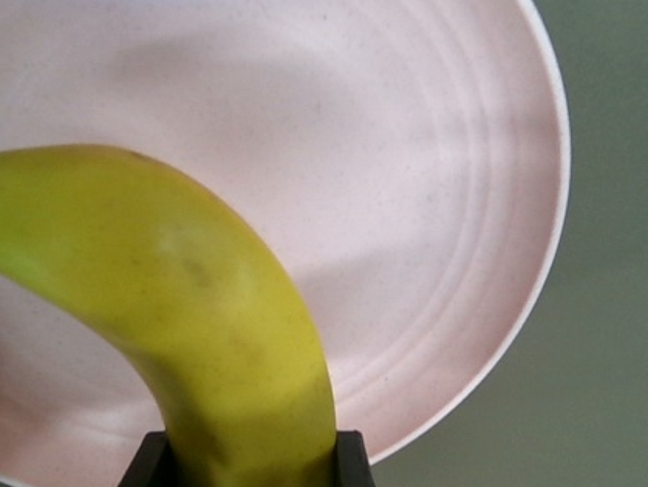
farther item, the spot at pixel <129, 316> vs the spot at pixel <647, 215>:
spot at pixel <647, 215>
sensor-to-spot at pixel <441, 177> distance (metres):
0.174
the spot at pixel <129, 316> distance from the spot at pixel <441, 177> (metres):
0.101
